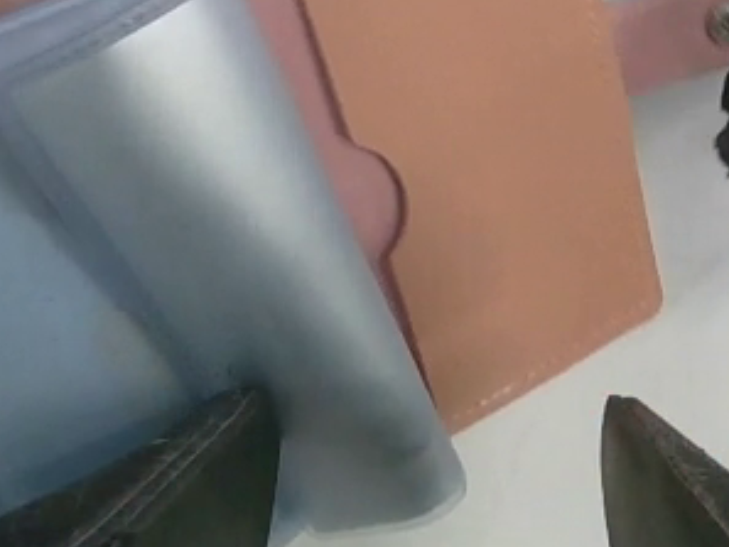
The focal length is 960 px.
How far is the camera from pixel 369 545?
19.7 cm

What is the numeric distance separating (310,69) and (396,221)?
30 millimetres

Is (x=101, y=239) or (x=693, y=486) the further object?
(x=101, y=239)

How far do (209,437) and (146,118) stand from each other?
0.132 ft

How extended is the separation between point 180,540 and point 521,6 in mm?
108

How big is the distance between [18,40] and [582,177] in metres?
0.104

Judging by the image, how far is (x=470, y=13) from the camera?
0.531ft

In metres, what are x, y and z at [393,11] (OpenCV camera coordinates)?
(0.005, -0.042, 0.156)

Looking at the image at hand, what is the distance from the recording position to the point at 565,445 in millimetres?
232

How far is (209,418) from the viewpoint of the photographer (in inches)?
5.02

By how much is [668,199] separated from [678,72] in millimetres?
37

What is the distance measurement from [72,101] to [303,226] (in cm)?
3.5

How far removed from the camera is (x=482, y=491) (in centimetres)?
21.5

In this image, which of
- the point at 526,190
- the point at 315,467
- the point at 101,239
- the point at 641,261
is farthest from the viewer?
the point at 641,261

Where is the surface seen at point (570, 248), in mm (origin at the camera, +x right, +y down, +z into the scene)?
(41, -5, 188)

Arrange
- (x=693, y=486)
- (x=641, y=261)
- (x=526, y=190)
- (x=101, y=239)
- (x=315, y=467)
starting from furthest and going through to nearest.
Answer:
(x=641, y=261) → (x=526, y=190) → (x=315, y=467) → (x=101, y=239) → (x=693, y=486)

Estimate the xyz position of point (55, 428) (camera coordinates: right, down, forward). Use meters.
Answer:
(-0.041, 0.020, 0.131)

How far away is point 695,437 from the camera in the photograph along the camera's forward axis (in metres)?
0.270

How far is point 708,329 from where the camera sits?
0.265 metres

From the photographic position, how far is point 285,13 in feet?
0.490

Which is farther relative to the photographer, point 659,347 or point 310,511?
point 659,347

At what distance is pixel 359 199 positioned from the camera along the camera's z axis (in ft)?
0.529

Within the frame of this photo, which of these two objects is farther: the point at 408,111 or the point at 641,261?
the point at 641,261
